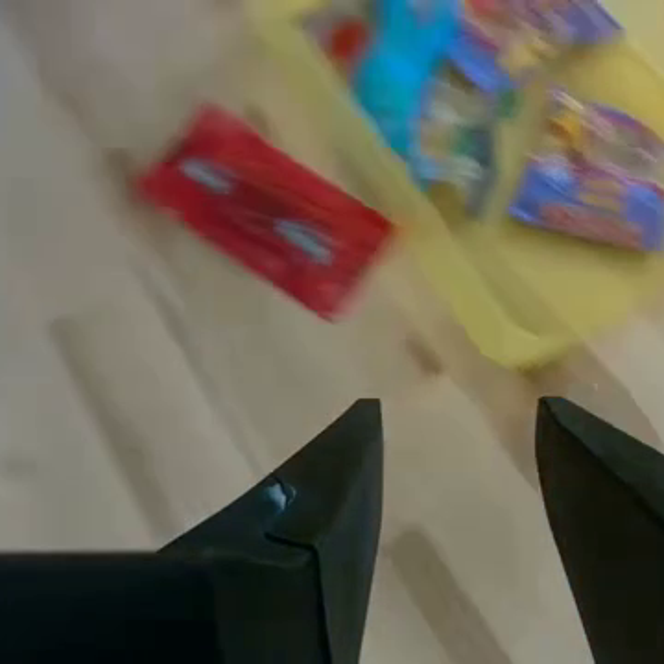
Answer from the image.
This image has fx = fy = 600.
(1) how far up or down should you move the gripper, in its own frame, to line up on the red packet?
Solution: Up: 0.014m
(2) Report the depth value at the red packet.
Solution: 0.269m
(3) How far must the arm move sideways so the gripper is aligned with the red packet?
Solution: Left: 0.084m
